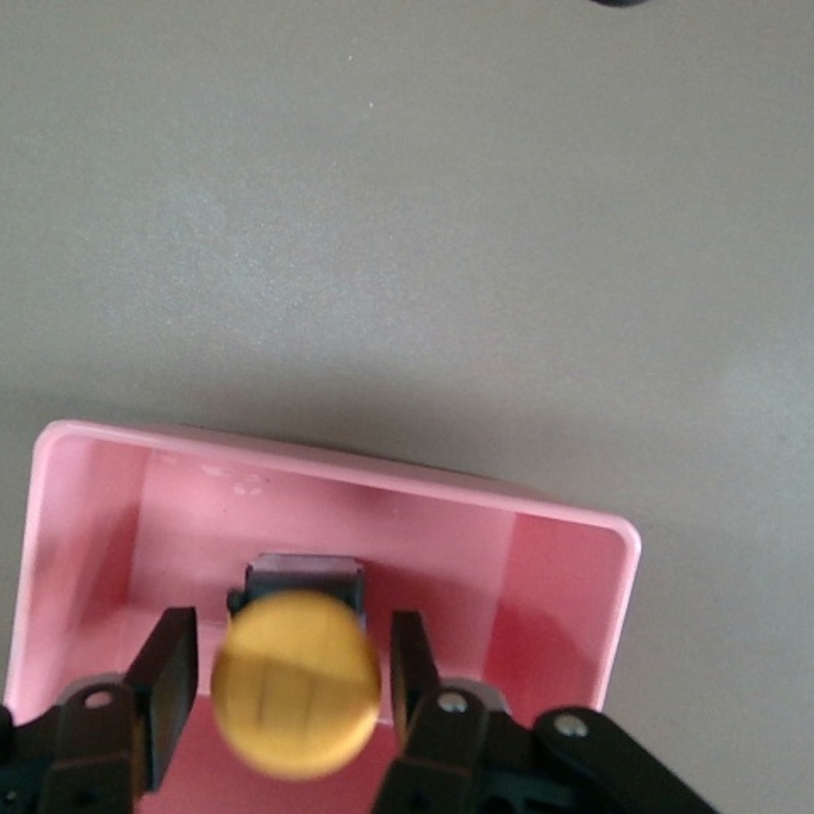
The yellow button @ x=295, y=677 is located 0.011 m from the end effector's fingertips.
